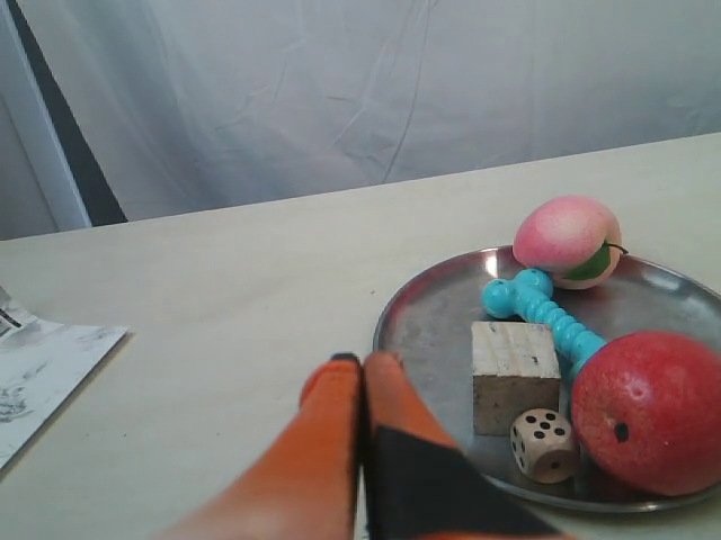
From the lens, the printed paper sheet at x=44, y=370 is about 0.439 meters away.
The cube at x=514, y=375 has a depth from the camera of 0.324 meters.
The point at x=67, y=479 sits 0.348 meters from the camera.
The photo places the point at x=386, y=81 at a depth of 0.804 meters.
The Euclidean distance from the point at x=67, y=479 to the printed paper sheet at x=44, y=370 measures 0.121 meters.
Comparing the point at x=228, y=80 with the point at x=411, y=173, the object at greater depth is the point at x=411, y=173.
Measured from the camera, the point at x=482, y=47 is 0.800 meters away.
